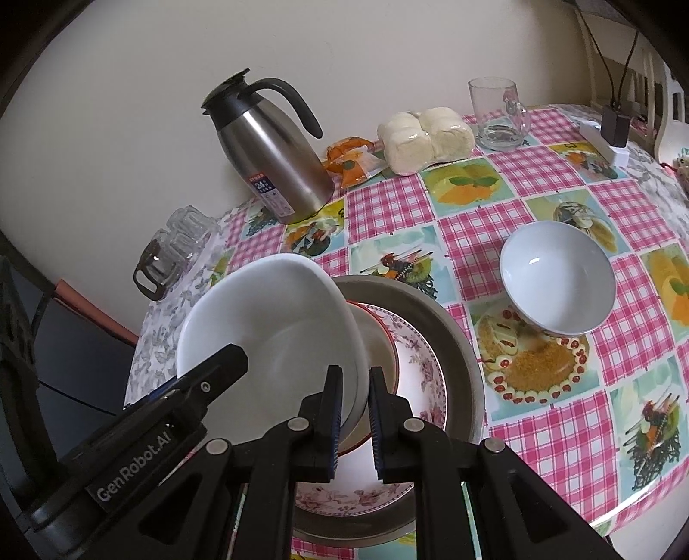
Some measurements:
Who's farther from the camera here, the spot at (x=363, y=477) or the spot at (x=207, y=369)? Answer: The farther one is the spot at (x=363, y=477).
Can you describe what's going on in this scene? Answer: A black gripper is holding a white bowl above a metal basin with other dishes in it. The table has a patterned cloth with pink checks and pictures of food and roosters. Another white bowl, a metal jug, some wrapped packages and clear glass mugs are also on the table.
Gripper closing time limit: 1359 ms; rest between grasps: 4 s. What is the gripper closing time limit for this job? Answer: The gripper closing time limit is 1359 ms.
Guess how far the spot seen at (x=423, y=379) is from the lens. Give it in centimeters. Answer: The depth is 19.1 cm.
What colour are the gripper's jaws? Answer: Black.
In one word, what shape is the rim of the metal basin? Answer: Round.
